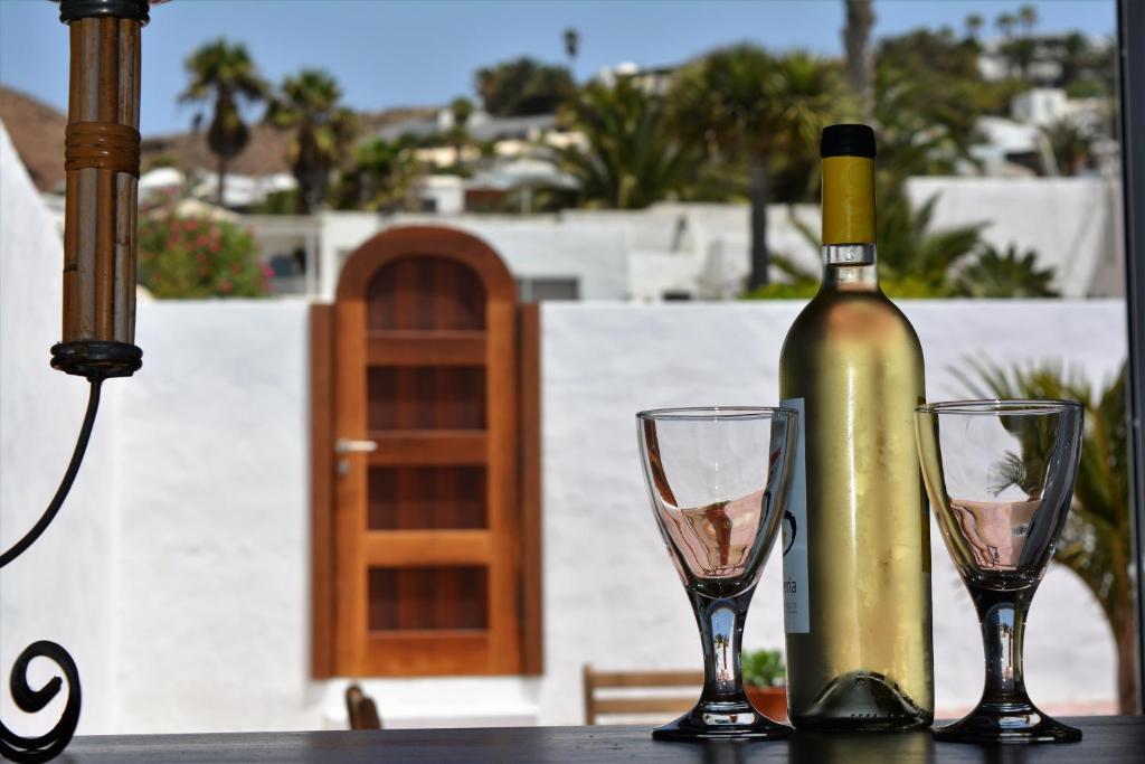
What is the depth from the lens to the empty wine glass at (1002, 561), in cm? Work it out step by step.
Opposite edges: (998, 400), (998, 744)
Physical size across the view ≈ 16.7 cm
Size in the image = 744 - 400 = 344 px
Focal length ≈ 1460 px
Distance = focal length * physical size / size in the image = 1460 * 16.7 / 344 = 70.9 cm
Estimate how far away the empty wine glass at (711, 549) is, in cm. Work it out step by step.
Opposite edges: (715, 406), (715, 741)
Physical size across the view ≈ 16.5 cm
Size in the image = 741 - 406 = 335 px
Distance = focal length * physical size / size in the image = 1460 * 16.5 / 335 = 71.9 cm
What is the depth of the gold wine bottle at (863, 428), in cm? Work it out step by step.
Opposite edges: (848, 124), (859, 732)
Physical size across the view ≈ 32.6 cm
Size in the image = sqrt((859 - 848)^2 + (732 - 124)^2) = 608 px
Distance = focal length * physical size / size in the image = 1460 * 32.6 / 608 = 78.3 cm
